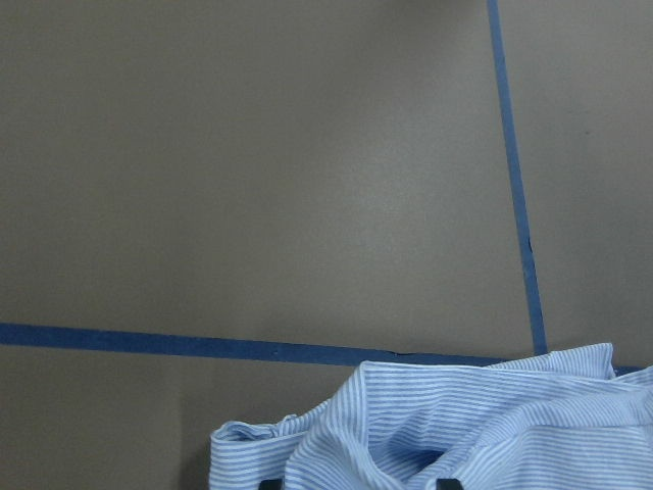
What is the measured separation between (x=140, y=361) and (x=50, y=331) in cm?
4.4

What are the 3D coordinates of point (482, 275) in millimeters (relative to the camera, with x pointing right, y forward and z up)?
(99, 303, -17)

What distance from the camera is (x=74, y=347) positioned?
0.23 m

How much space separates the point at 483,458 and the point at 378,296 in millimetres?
100

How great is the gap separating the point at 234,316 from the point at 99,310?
6.6cm

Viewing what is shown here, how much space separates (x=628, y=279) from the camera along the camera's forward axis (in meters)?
0.34

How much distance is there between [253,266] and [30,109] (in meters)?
0.15

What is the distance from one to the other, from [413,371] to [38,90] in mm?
250

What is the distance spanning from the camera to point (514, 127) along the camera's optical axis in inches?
13.99

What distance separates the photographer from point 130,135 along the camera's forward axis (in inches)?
10.58

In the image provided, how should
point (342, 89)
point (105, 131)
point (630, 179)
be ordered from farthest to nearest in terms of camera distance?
point (630, 179), point (342, 89), point (105, 131)

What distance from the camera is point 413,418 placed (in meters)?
0.21

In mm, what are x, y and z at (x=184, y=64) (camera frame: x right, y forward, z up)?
(-88, 294, 113)

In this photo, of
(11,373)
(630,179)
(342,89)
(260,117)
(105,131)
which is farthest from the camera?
(630,179)

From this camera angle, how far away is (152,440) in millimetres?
222

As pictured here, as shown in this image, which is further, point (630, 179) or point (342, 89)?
point (630, 179)

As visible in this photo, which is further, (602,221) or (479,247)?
(602,221)

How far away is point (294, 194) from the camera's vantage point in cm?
28.5

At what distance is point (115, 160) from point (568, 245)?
0.30 metres

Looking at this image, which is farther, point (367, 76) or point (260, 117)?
point (367, 76)

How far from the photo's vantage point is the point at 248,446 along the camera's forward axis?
195 mm

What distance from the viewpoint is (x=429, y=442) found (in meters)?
0.22

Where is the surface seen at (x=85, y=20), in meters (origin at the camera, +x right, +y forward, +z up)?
(-0.146, 0.285, 0.137)
